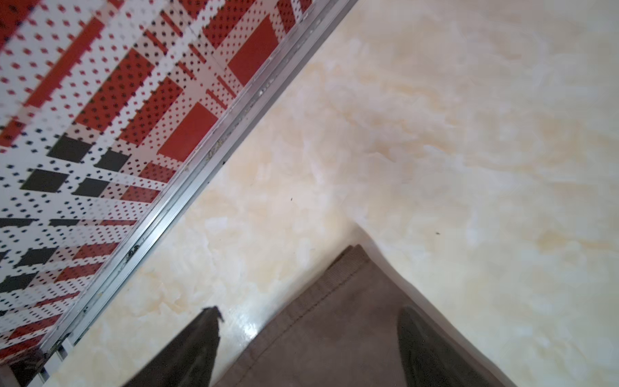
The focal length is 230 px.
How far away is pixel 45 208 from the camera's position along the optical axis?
0.192m

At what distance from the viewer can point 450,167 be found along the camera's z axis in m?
0.193

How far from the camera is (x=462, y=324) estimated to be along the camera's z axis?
0.180 meters

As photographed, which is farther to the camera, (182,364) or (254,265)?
(254,265)

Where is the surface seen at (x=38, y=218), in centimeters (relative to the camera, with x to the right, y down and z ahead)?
(-23.1, 2.0, 19.3)

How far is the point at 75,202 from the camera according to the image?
0.688 ft

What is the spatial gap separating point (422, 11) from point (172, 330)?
0.363 meters

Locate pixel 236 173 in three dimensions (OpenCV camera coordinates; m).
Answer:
(-0.071, -0.018, 0.222)

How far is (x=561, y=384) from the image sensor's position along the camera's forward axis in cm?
16.6

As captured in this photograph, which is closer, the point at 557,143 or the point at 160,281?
the point at 557,143

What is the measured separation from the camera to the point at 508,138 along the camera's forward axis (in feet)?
0.621

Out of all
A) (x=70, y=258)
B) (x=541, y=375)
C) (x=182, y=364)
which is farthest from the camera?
(x=70, y=258)

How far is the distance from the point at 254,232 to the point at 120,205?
6.46 inches

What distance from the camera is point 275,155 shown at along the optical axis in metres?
0.218

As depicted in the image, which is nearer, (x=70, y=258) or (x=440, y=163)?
(x=440, y=163)

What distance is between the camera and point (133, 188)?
0.250m

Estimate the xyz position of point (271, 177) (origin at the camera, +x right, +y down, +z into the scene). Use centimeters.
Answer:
(-3.6, -1.4, 21.6)

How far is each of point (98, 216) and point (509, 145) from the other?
0.392 meters

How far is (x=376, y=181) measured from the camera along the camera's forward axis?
20.1 centimetres

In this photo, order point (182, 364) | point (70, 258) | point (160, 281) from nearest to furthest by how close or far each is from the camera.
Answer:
1. point (182, 364)
2. point (160, 281)
3. point (70, 258)

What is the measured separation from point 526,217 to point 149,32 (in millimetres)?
318

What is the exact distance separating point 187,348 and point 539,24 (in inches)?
12.67

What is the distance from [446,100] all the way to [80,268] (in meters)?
0.422
